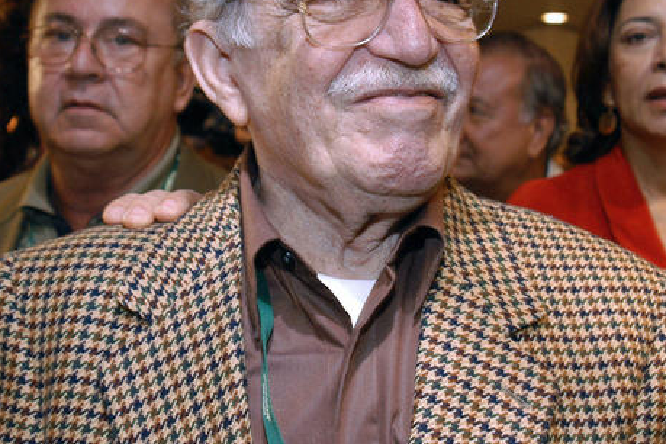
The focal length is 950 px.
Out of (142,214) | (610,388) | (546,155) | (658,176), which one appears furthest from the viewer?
(546,155)

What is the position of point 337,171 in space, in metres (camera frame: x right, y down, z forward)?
(0.01, -0.07, 1.38)

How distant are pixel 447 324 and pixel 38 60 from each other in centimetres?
125

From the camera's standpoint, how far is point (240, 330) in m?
1.39

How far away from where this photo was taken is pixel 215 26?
5.19 feet

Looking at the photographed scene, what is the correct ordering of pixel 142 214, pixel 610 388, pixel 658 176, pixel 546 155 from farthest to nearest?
1. pixel 546 155
2. pixel 658 176
3. pixel 142 214
4. pixel 610 388

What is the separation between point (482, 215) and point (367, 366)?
346 millimetres

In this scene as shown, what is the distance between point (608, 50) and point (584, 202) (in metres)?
0.42

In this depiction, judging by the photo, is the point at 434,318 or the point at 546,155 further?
the point at 546,155

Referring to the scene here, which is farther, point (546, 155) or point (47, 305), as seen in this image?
point (546, 155)

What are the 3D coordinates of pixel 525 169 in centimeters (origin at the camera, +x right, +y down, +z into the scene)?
(69, -19, 337)

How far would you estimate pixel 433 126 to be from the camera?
1.38 meters

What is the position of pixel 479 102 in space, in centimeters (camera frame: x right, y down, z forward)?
(51, -41, 326)

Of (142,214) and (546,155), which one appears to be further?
(546,155)

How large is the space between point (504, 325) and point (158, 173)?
110cm

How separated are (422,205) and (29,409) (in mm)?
655

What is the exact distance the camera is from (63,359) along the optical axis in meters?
1.37

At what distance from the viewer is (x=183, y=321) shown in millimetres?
1376

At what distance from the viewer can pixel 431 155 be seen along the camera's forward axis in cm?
136

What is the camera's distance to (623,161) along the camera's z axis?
238 centimetres

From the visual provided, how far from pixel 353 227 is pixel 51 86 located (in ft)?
3.25

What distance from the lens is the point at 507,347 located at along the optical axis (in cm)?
136

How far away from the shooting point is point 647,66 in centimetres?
229
